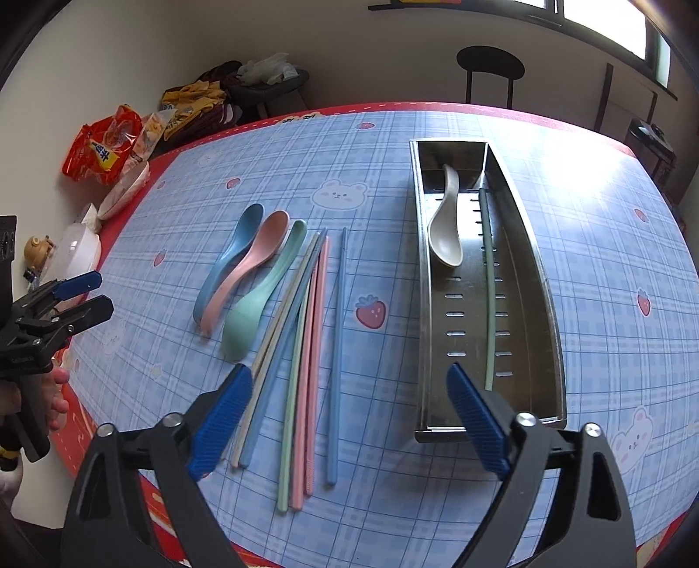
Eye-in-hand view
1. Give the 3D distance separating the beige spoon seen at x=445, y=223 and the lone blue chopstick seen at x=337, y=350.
14.6 cm.
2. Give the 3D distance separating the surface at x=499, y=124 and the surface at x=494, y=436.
44.8 cm.
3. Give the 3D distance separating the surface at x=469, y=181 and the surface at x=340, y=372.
24.5 cm.
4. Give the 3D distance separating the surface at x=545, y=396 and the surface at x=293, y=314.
20.6 cm.
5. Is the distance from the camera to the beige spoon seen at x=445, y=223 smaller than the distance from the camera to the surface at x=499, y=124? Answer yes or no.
Yes.
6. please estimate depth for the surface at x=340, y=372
19.7 cm.
